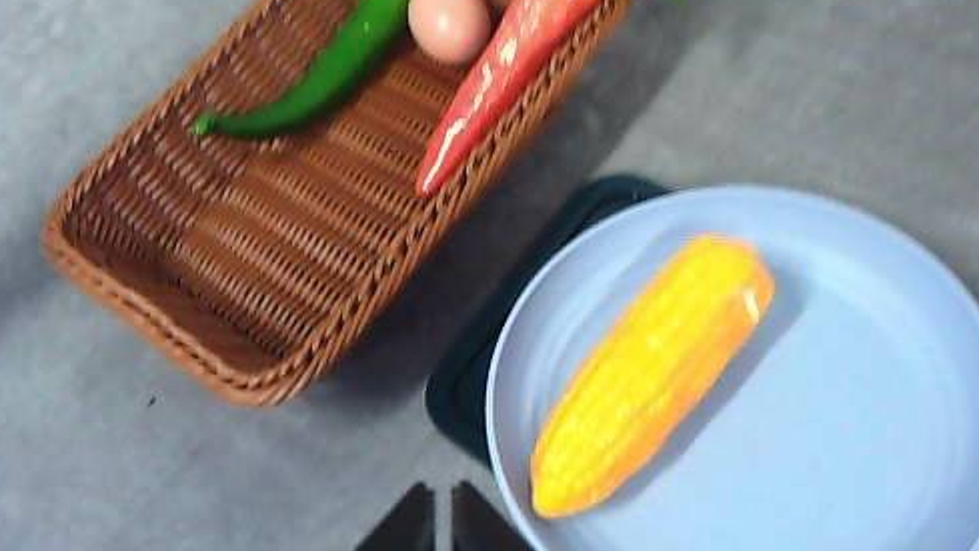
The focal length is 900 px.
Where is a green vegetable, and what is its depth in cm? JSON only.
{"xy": [367, 35], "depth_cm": 51.1}
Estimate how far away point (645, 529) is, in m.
0.364
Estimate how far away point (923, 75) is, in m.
0.448
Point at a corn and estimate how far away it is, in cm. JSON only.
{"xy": [665, 353], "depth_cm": 35.1}
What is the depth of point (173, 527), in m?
0.428
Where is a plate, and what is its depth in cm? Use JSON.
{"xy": [833, 483], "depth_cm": 35.4}
